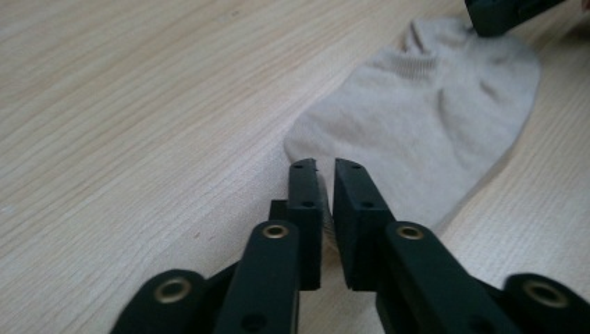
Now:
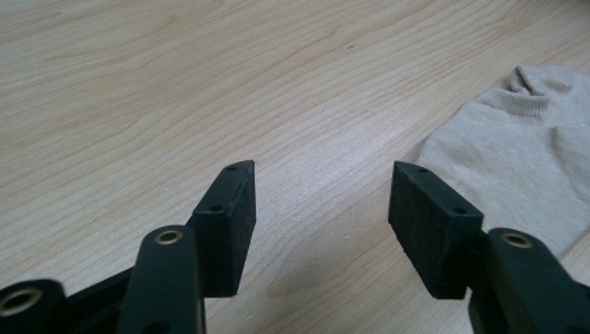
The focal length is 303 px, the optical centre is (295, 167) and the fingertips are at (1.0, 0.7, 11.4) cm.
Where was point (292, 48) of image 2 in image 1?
[169, 20]
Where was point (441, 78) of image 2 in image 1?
[334, 42]
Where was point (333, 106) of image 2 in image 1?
[210, 86]
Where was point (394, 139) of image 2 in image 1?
[275, 120]
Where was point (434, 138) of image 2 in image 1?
[309, 114]
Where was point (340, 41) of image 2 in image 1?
[223, 6]
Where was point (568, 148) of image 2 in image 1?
[452, 111]
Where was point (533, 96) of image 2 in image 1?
[421, 56]
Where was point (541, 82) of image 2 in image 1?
[434, 38]
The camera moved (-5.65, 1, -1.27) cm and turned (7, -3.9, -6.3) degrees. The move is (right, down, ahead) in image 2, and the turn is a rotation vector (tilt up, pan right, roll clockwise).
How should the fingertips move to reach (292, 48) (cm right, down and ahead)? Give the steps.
Same point in image 1: (169, 20)
Lens distortion: small
With the camera's turn undone = (169, 20) rotated by (-7, 3.9, 6.3) degrees = (212, 55)
Shift in x = 212 - 292 = -80 px
Pixels from centre = 212 - 295 = -83 px
Depth = (focal length * move right - pixels from centre * move ahead) / shift = (303 * (-5.65) - (-83) * (-1.27)) / (-80) = (-1711.95 - 105.41) / (-80) = -1817.36 / (-80) = 22.7 cm
Right of the camera = (x - centre x) * depth / focal length = (292 - 295) * 22.7 / 303 = -0.2 cm
Down from the camera = (y - centre y) * depth / focal length = (48 - 167) * 22.7 / 303 = -8.9 cm
From the fingertips = (right, down, depth) - fingertips = (-0.2, -8.9, 22.7) - (1.0, 0.7, 11.4) = (-1.2, -9.6, 11.3) cm
If I closed now, would that point be between the fingertips? no
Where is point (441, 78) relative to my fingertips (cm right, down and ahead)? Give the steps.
Same point in image 1: (334, 42)
Lens distortion: small
With the camera's turn undone = (334, 42) rotated by (-7, 3.9, 6.3) degrees = (364, 88)
Shift in x = 364 - 441 = -77 px
Pixels from centre = 364 - 295 = 69 px
Depth = (focal length * move right - pixels from centre * move ahead) / shift = (303 * (-5.65) - 69 * (-1.27)) / (-77) = (-1711.95 - (-87.63)) / (-77) = -1624.32 / (-77) = 21.1 cm
Right of the camera = (x - centre x) * depth / focal length = (441 - 295) * 21.1 / 303 = 10.2 cm
Down from the camera = (y - centre y) * depth / focal length = (78 - 167) * 21.1 / 303 = -6.2 cm
From the fingertips = (right, down, depth) - fingertips = (10.2, -6.2, 21.1) - (1.0, 0.7, 11.4) = (9.2, -6.9, 9.7) cm
If I closed now, would that point be between the fingertips? no
